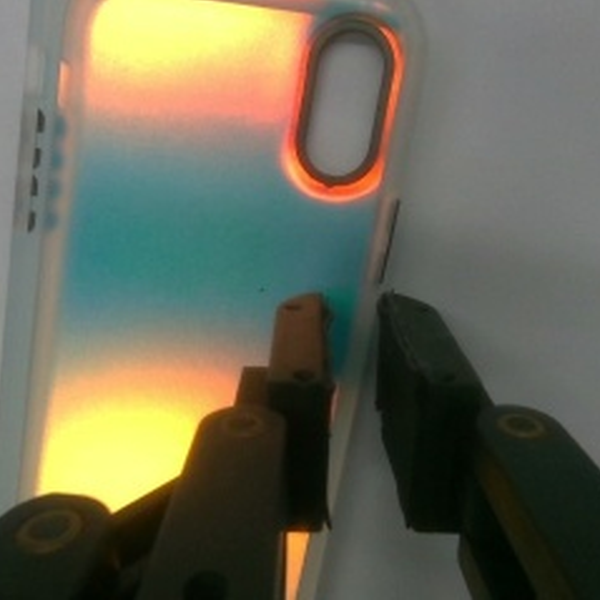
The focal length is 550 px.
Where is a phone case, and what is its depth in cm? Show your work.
Pixel: (187, 222)
Edge pixels: (14, 242), (377, 273)
Span in the image = sqrt((377 - 14)^2 + (273 - 242)^2) = 364 px
True span: about 8.1 cm
Distance = focal length * true span / span in the image = 550 * 8.1 / 364 = 12.2 cm
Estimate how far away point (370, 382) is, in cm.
9.7
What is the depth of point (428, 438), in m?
0.07
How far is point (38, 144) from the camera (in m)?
0.12
